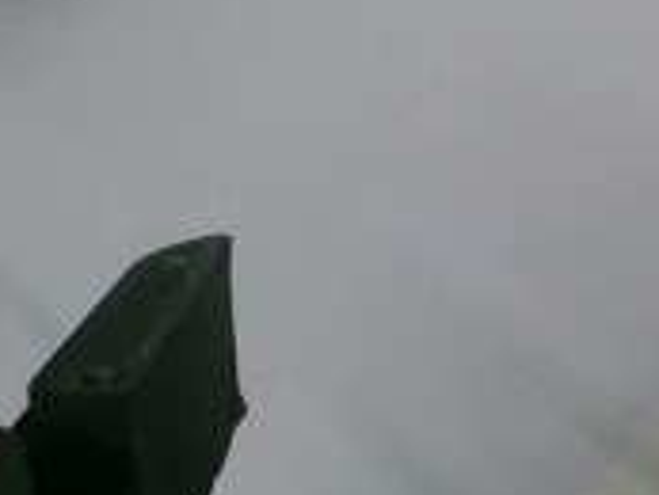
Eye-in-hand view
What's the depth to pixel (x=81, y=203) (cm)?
The range from the camera to pixel (x=81, y=203) is 24.8 cm.
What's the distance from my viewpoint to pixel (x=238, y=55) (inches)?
From where the picture was taken, pixel (x=238, y=55) is about 10.8 in away.
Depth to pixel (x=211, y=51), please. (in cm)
Along the camera's viewing axis, pixel (x=211, y=51) is 27.8 cm out.
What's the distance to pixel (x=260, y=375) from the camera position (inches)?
The distance from the camera to pixel (x=260, y=375) is 8.0 in.
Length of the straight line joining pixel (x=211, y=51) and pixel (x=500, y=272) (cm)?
In the real scene, pixel (x=211, y=51) and pixel (x=500, y=272) are separated by 13.0 cm, point to point.
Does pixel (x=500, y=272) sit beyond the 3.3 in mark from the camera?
Yes
